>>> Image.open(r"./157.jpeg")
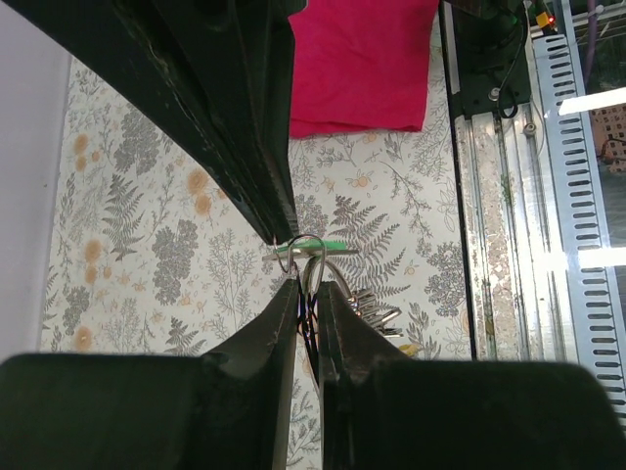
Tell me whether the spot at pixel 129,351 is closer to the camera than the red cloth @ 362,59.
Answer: no
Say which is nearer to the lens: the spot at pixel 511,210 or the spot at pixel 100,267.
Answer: spot at pixel 511,210
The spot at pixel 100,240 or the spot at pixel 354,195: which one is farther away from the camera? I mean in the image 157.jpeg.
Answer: spot at pixel 100,240
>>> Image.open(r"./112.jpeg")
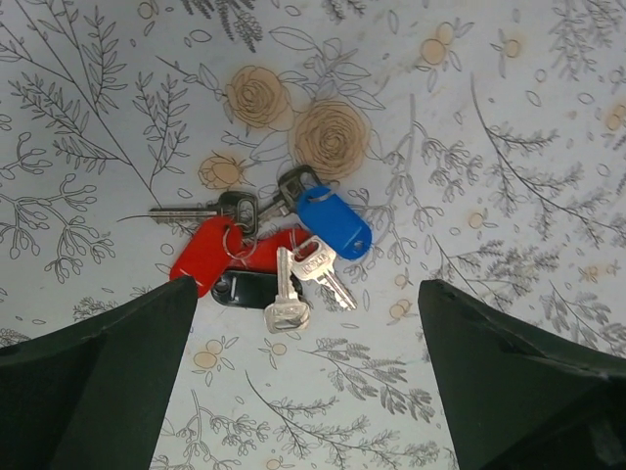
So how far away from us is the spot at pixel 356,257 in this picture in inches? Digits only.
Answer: 8.1
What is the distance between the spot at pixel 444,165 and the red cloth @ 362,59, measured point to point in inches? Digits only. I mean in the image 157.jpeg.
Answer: 6.8
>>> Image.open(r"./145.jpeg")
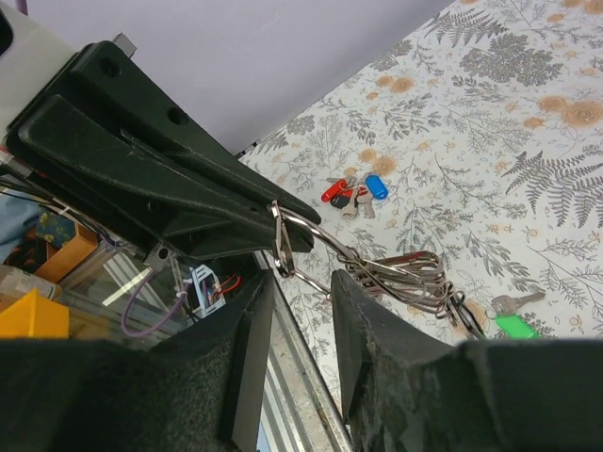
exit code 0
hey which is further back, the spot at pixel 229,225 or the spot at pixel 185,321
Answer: spot at pixel 185,321
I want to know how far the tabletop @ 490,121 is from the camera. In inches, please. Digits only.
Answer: 20.9
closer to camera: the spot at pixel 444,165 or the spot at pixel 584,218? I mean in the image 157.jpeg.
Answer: spot at pixel 584,218
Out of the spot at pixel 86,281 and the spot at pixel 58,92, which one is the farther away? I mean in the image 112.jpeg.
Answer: spot at pixel 86,281
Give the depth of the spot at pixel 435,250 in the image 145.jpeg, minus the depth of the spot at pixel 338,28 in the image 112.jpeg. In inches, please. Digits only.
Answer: 11.6
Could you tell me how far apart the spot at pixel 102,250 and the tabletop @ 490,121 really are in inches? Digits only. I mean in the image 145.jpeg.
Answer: 30.9
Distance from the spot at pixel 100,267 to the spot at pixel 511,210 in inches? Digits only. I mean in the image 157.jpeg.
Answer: 24.3
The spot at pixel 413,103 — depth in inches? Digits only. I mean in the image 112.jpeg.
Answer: 7.4
